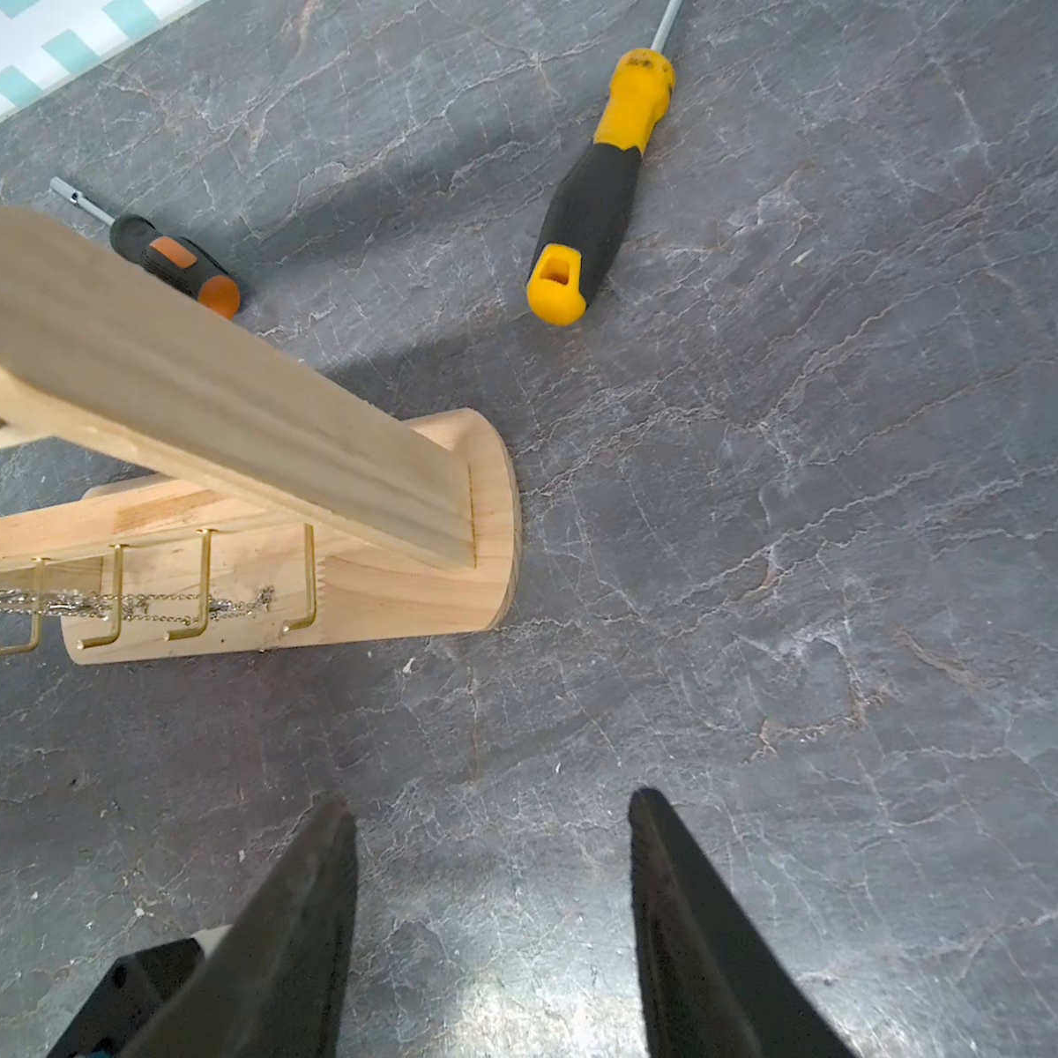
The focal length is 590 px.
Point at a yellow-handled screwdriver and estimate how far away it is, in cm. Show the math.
Position in the image: (586, 218)
Endpoints: (551, 323), (645, 48)
Apparent size = √((645 - 551)² + (323 - 48)²) = 291 px
True size ≈ 11.6 cm
Depth = focal length · true size / apparent size = 590 · 11.6 / 291 = 23.5 cm
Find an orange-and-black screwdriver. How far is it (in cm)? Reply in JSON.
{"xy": [163, 255], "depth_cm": 31.1}
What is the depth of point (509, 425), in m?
0.27
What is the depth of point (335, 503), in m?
0.17
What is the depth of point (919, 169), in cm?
22.6
